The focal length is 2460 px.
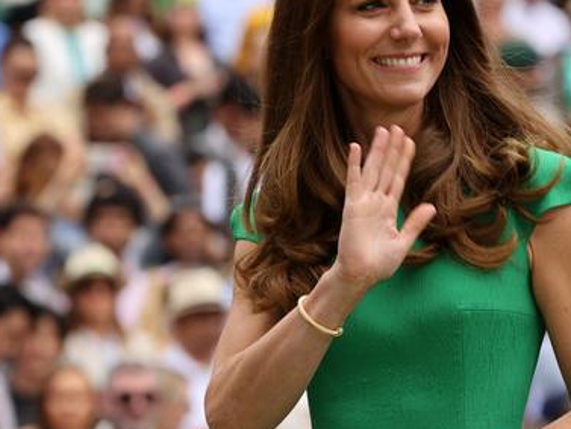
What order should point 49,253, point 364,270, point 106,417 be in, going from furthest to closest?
point 49,253
point 106,417
point 364,270

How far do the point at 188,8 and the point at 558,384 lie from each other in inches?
207

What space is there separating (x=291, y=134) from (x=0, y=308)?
6.80 metres

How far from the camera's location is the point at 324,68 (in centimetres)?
395

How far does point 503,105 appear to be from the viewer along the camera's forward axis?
392 cm

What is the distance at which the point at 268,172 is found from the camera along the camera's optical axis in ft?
12.9

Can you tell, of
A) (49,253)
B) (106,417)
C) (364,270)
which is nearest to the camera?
(364,270)

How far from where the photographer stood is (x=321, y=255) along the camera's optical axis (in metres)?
3.83

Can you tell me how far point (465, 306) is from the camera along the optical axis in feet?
12.1

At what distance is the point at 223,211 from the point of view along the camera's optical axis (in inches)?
520

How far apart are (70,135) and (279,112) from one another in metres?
9.15

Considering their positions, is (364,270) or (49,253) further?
(49,253)

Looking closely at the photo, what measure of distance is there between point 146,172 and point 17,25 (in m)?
1.91

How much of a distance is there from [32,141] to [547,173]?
8653 mm

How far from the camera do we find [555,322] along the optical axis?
3760 millimetres

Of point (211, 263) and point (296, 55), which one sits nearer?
point (296, 55)

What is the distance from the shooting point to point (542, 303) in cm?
377

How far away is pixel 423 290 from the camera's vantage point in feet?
12.2

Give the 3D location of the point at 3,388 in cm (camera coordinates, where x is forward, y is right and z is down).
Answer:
(1024, -117, 73)

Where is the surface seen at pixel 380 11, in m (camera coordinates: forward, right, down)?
(3.85, 0.15, -0.32)

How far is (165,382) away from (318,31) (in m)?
6.23

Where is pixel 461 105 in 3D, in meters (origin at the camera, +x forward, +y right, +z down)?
(3.90, 0.28, -0.17)

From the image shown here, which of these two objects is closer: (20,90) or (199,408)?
(199,408)
